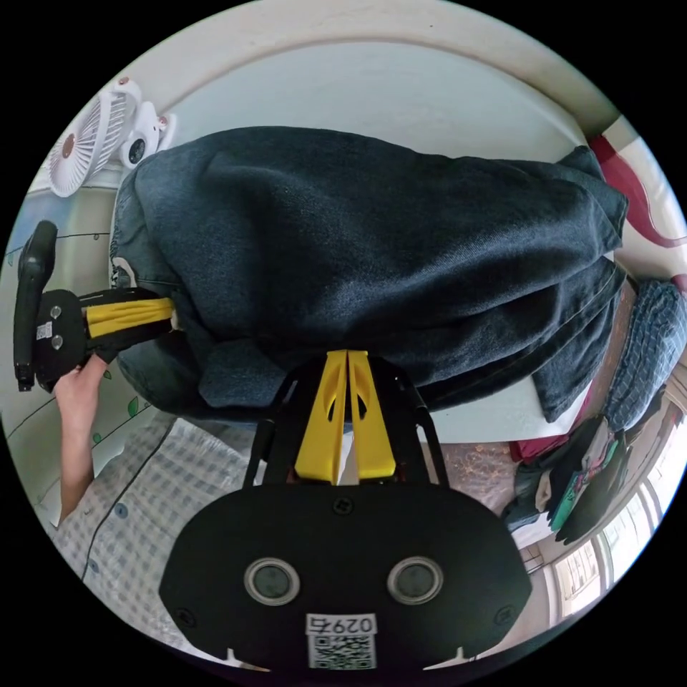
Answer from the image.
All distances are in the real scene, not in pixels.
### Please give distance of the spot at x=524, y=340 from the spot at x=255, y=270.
around 7.8 inches

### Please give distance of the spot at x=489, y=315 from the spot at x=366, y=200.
around 4.4 inches

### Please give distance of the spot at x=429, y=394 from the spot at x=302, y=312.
around 4.3 inches

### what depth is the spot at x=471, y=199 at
around 3.4 inches

